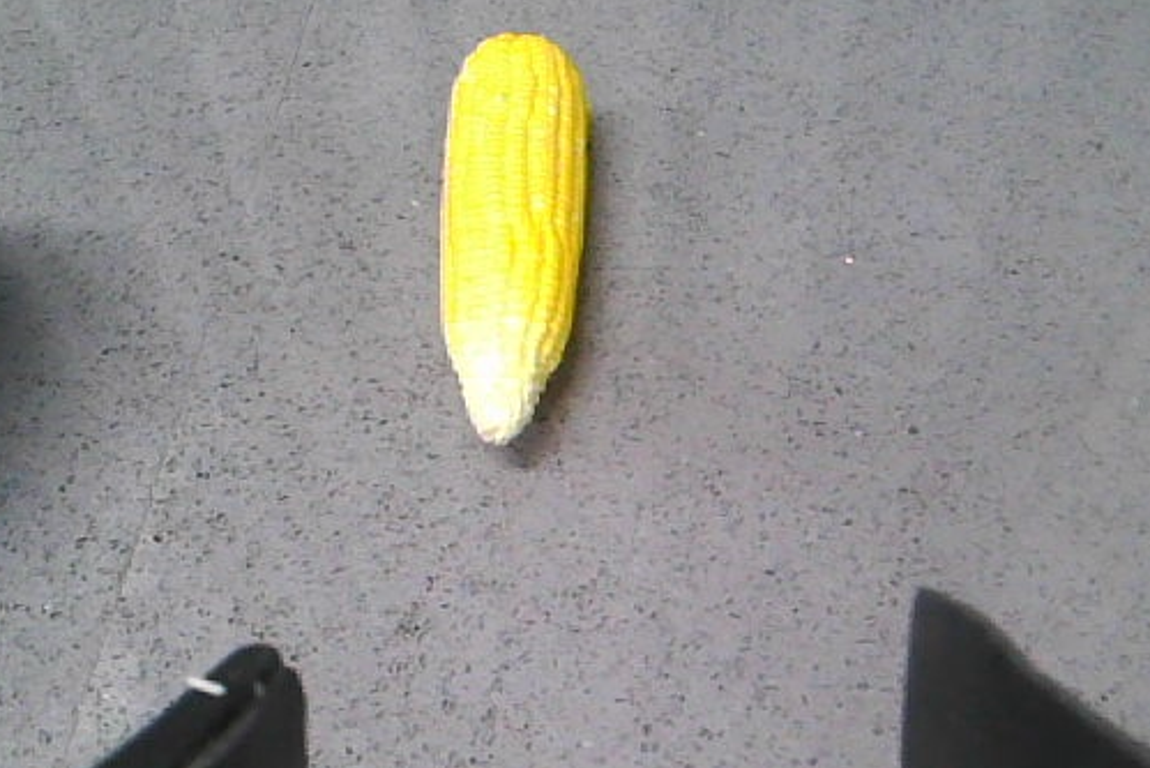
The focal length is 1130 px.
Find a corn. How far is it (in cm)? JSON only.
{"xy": [517, 109], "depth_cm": 39.7}
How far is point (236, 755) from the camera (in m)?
0.10
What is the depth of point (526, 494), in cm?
34.7
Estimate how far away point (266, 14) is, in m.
0.52
